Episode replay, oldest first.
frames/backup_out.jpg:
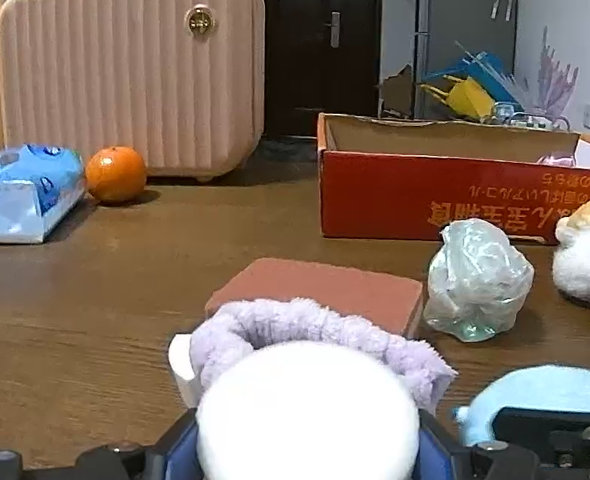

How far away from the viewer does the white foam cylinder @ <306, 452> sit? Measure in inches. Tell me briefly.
It's roughly 4.8 inches from the lens.

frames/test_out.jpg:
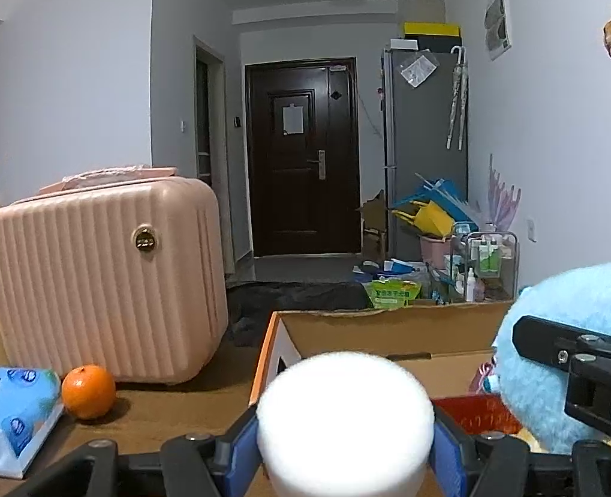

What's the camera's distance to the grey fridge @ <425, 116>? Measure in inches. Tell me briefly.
The depth is 112.6 inches.

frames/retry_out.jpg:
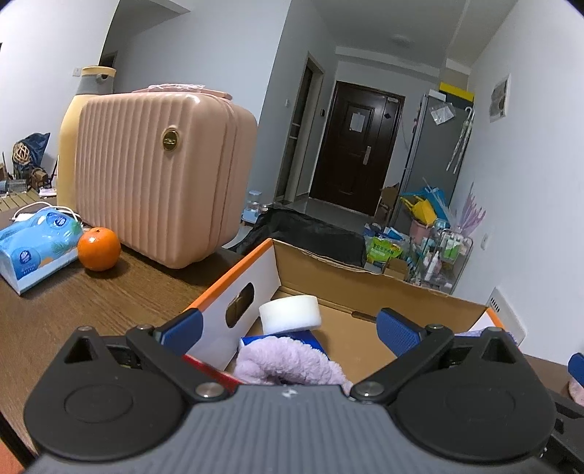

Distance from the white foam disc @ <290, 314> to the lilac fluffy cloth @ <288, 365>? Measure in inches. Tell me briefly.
roughly 3.4 inches

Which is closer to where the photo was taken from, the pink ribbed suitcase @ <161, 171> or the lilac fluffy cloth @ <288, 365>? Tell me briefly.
The closer one is the lilac fluffy cloth.

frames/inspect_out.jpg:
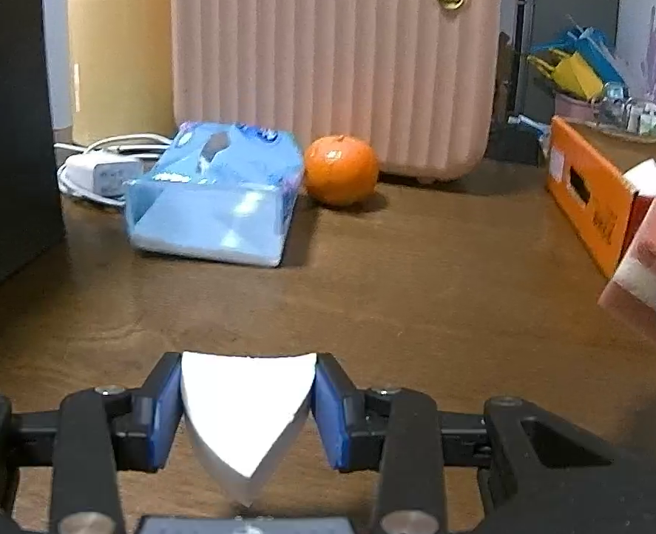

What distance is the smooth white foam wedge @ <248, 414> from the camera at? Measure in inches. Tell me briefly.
It's roughly 4.8 inches from the lens.

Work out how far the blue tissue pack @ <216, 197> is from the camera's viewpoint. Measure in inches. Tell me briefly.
It's 13.2 inches away.

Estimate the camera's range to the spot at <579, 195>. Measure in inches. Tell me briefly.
17.1 inches, roughly.

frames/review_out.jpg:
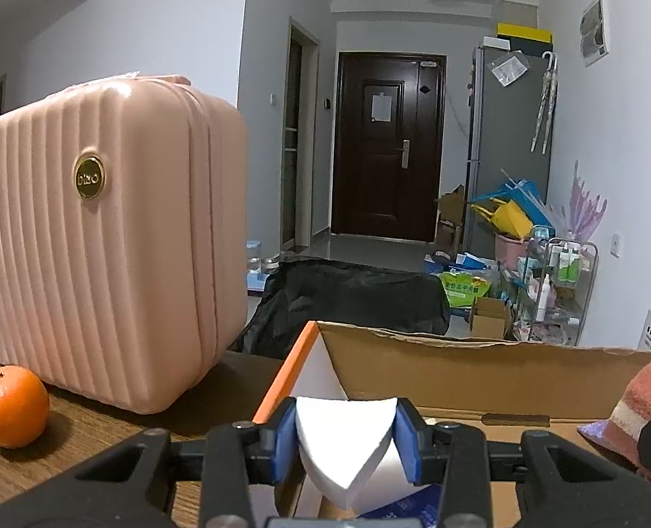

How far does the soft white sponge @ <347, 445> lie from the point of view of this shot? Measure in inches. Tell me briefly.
The camera is 4.5 inches from the soft white sponge @ <347, 445>.

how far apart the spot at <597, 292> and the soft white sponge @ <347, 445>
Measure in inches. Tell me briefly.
Straight line: 70.1 inches.

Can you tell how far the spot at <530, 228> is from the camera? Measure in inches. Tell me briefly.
Depth: 80.2 inches.

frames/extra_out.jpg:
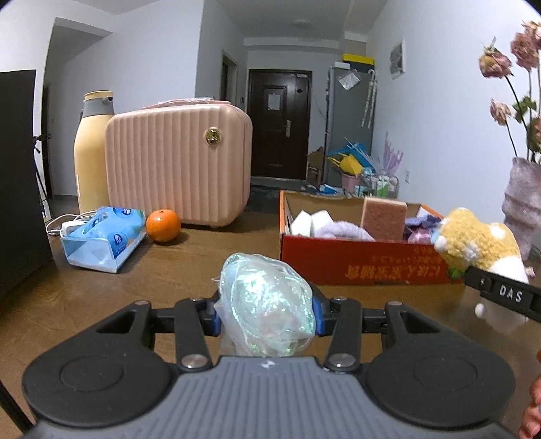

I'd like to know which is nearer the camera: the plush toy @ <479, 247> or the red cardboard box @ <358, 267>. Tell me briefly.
The plush toy is nearer.

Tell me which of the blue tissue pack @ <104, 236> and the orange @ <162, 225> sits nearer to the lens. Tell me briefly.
The closer one is the blue tissue pack.

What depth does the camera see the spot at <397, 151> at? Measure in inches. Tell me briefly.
The depth is 74.8 inches.

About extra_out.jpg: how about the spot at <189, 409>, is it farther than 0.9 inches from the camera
Yes

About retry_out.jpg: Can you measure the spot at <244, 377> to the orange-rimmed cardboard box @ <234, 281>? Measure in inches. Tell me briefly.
About 4.5 inches.

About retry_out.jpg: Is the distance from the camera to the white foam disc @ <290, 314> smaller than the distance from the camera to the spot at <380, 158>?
Yes

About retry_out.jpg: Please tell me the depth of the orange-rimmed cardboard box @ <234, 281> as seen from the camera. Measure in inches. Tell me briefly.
The depth is 10.0 inches.

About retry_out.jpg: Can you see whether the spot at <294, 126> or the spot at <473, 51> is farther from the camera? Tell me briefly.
The spot at <294, 126> is further.

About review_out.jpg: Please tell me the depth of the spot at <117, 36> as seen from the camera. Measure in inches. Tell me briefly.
Approximately 96.9 inches.

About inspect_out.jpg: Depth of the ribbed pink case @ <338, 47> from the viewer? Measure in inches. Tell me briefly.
Looks like 18.0 inches.

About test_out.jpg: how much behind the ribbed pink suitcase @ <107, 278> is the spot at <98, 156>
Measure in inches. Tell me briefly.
Roughly 86.7 inches.

